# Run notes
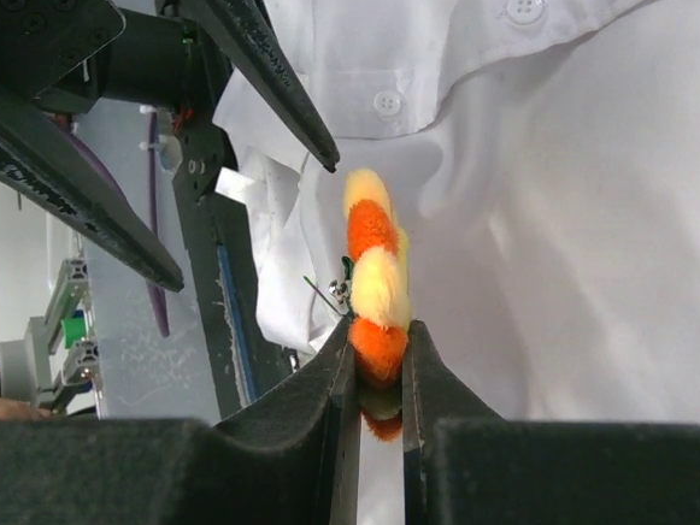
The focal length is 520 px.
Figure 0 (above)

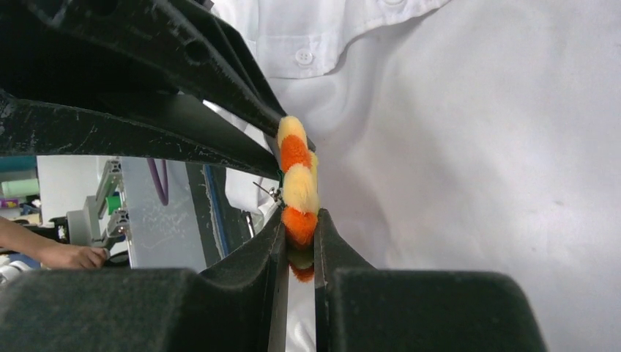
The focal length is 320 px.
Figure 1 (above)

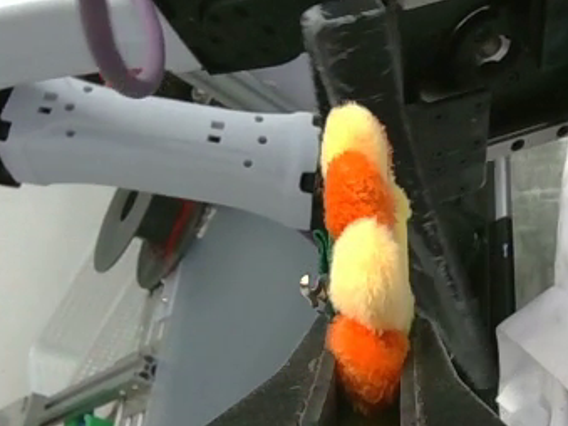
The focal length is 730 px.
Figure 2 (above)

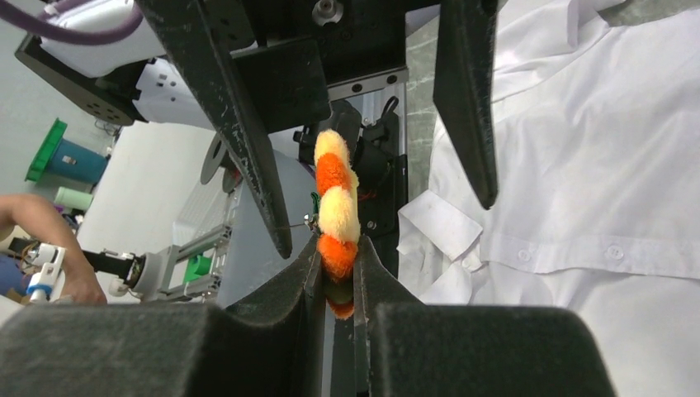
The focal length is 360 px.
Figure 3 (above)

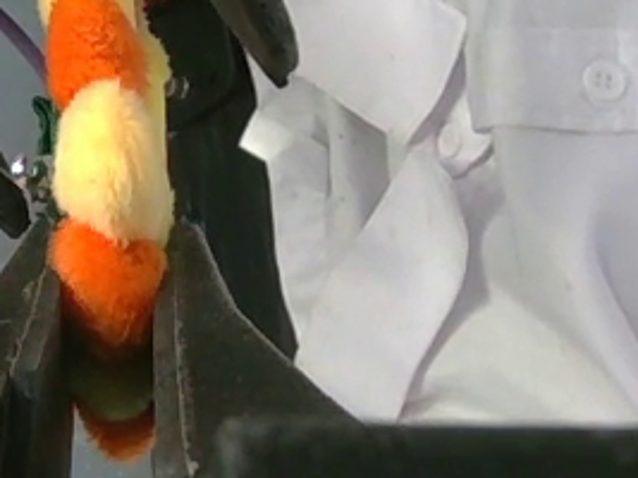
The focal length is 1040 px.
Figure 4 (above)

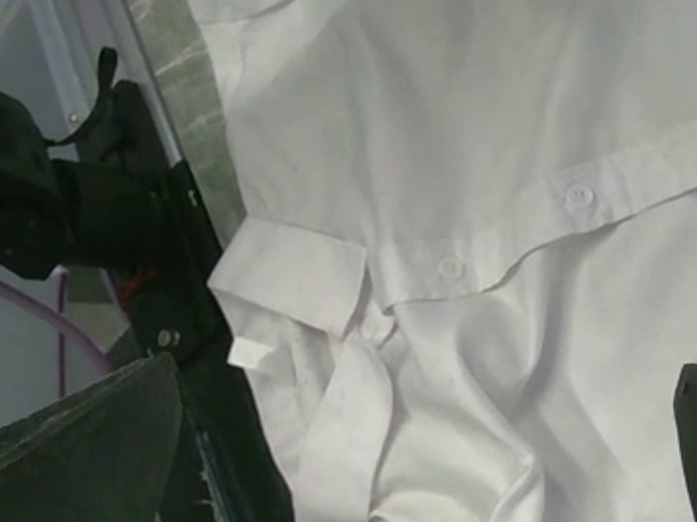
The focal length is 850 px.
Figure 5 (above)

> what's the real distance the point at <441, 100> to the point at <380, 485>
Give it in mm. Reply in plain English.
The estimated distance from the point at <380, 485> to the point at <441, 100> is 187 mm.
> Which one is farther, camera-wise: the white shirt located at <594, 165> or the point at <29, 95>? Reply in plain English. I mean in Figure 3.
Depth comparison of the white shirt located at <594, 165> and the point at <29, 95>: the farther is the point at <29, 95>.
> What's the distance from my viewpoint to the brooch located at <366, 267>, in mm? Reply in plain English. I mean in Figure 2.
From where the picture was taken, the brooch located at <366, 267> is about 111 mm away.
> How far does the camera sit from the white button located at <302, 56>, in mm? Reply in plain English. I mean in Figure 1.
From where the picture was taken, the white button located at <302, 56> is about 211 mm away.
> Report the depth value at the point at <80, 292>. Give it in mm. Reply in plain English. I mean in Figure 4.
The distance from the camera to the point at <80, 292> is 111 mm.
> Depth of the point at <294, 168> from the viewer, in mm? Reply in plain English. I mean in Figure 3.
The depth of the point at <294, 168> is 725 mm.
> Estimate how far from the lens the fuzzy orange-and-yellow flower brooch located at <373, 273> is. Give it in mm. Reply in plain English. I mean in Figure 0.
The depth of the fuzzy orange-and-yellow flower brooch located at <373, 273> is 115 mm.
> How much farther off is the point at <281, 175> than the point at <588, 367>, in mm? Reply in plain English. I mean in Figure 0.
The point at <281, 175> is more remote from the camera than the point at <588, 367> by 135 mm.
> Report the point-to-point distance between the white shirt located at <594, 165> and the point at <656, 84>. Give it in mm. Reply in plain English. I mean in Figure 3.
Taking depth into account, the white shirt located at <594, 165> and the point at <656, 84> are 85 mm apart.
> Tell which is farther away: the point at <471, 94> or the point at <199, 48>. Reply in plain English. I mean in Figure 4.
Seen from the camera, of the point at <471, 94> and the point at <199, 48> the further one is the point at <199, 48>.
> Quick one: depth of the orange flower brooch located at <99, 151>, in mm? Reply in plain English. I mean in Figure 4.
The camera sees the orange flower brooch located at <99, 151> at a depth of 114 mm.
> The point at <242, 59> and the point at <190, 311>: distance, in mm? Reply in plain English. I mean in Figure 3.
A string stretched from the point at <242, 59> to the point at <190, 311> would measure 151 mm.
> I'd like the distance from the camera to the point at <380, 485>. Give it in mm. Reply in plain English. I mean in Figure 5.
The image puts the point at <380, 485> at a depth of 402 mm.
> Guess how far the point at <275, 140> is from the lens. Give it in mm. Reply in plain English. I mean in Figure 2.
The depth of the point at <275, 140> is 463 mm.
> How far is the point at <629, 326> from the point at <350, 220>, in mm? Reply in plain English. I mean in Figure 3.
The distance from the point at <629, 326> to the point at <350, 220> is 272 mm.
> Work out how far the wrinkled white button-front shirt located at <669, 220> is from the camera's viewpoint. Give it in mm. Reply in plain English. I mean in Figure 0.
From the lens, the wrinkled white button-front shirt located at <669, 220> is about 138 mm away.
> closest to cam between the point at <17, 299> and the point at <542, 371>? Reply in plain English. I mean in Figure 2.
Between the point at <17, 299> and the point at <542, 371>, the lens is nearest to the point at <542, 371>.
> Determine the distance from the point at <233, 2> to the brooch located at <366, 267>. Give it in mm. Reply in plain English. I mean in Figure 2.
The direct distance between the point at <233, 2> and the brooch located at <366, 267> works out to 226 mm.
